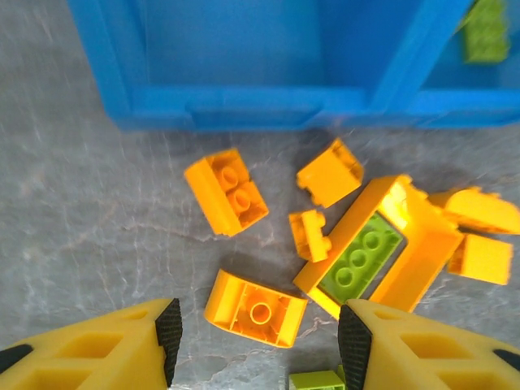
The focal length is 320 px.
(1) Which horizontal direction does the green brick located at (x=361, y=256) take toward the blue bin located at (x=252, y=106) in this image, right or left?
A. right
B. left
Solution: B. left
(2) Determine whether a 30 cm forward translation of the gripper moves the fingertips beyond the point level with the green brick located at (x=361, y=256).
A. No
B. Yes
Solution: B. Yes
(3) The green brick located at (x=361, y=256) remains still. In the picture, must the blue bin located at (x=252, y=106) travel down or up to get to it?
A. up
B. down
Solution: B. down
